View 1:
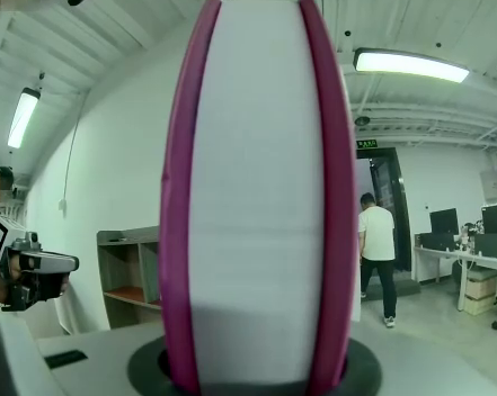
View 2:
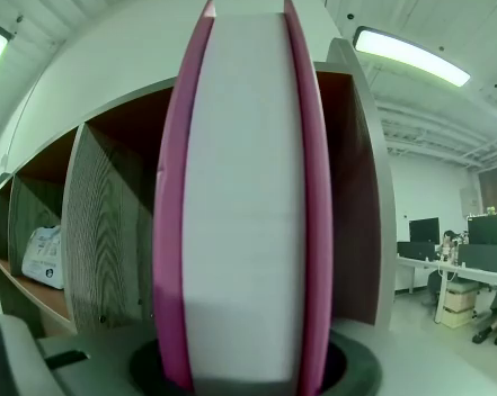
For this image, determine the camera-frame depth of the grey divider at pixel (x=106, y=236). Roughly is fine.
approx. 6 inches
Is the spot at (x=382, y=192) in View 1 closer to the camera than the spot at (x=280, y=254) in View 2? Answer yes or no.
no
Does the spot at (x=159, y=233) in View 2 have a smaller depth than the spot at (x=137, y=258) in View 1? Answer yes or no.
yes
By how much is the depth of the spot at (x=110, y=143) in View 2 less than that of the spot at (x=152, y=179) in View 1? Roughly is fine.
20 inches
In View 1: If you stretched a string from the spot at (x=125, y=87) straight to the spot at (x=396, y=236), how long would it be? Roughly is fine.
approx. 157 inches
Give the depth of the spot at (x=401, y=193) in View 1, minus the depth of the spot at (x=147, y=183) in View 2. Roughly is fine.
85 inches
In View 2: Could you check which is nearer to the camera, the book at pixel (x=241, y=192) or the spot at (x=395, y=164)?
the book at pixel (x=241, y=192)
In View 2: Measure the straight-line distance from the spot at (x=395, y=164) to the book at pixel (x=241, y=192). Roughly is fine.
approx. 143 inches
